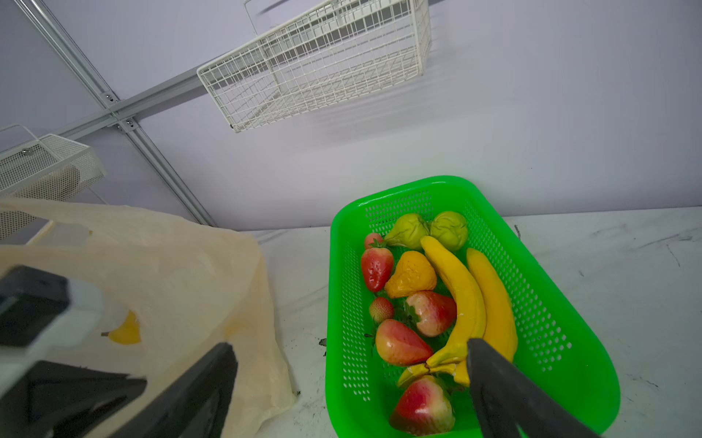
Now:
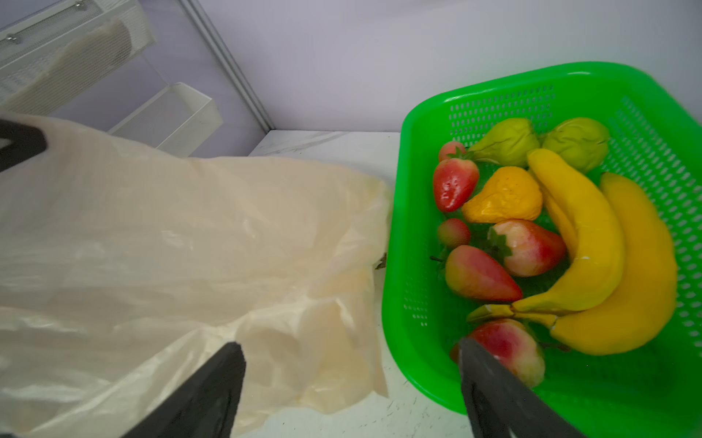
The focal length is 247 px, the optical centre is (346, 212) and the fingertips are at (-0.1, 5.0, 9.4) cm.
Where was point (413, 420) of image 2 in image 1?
out of view
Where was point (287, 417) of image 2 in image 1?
out of view
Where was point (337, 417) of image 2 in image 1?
out of view
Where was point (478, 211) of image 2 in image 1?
[395, 288]
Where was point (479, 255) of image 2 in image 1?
[397, 326]
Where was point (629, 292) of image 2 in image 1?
[490, 334]
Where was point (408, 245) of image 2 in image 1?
[345, 326]
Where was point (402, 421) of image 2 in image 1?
out of view
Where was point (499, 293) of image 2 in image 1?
[415, 355]
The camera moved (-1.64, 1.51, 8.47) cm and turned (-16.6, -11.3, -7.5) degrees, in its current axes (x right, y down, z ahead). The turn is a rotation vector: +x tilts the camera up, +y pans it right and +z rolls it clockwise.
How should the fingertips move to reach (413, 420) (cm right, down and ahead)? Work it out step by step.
Same point in image 1: out of view, so can't triangulate
Depth by eye ≈ 24.4 cm
Right of the camera ≈ 6.6 cm
Down from the camera ≈ 19.4 cm
From the fingertips = (right, down, depth) - fingertips = (6.6, 19.4, 24.4) - (-0.1, 5.0, 9.4) = (6.7, 14.4, 15.0) cm
Between the fingers? no
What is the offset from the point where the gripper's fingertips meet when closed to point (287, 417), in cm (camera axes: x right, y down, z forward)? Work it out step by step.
Same point in image 1: out of view, so can't triangulate
Depth by eye ≈ 28.5 cm
Right of the camera ≈ -6.9 cm
Down from the camera ≈ 22.4 cm
From the fingertips = (right, down, depth) - fingertips = (-6.9, 22.4, 28.5) - (-0.1, 5.0, 9.4) = (-6.8, 17.4, 19.1) cm
Between the fingers? no
